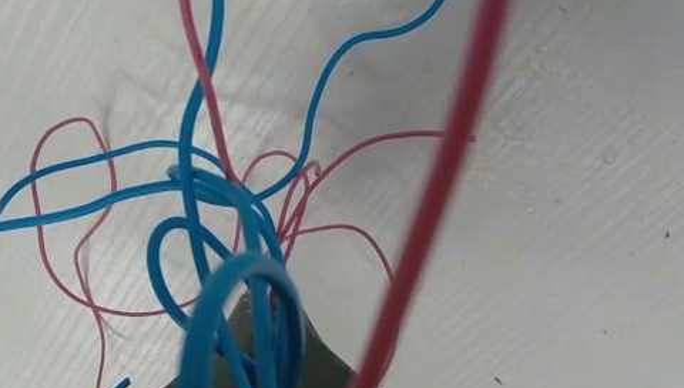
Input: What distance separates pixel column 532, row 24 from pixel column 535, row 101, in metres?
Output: 0.02
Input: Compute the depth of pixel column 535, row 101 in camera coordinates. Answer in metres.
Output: 0.18
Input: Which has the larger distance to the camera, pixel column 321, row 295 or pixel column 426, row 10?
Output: pixel column 321, row 295
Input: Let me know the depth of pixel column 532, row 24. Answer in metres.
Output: 0.17
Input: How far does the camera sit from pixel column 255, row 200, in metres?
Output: 0.20
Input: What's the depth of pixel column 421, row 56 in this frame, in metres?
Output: 0.18
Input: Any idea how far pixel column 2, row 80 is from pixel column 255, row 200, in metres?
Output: 0.09
